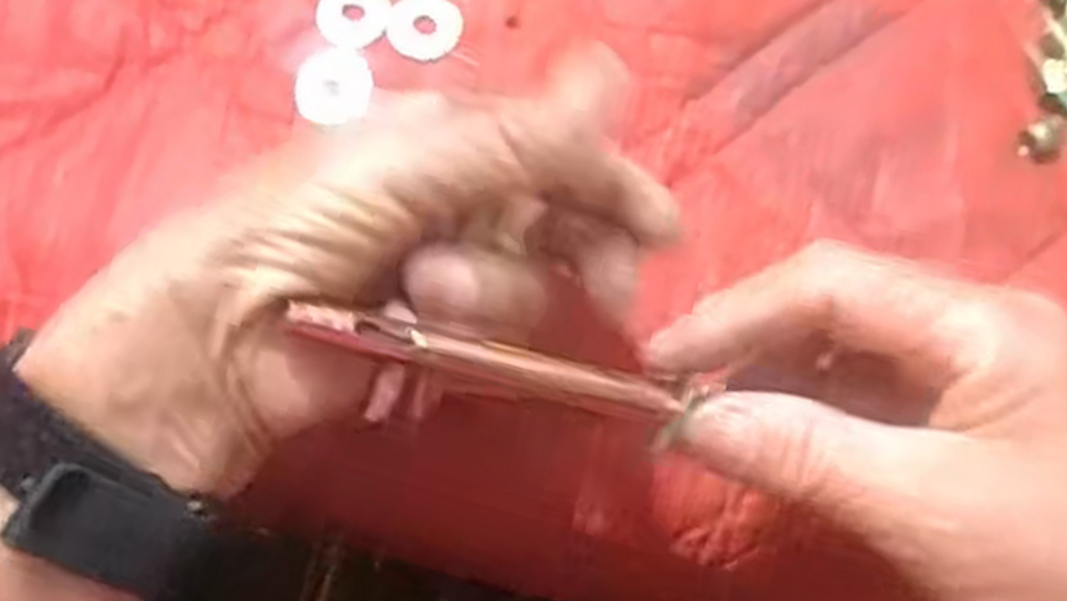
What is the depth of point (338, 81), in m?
0.392
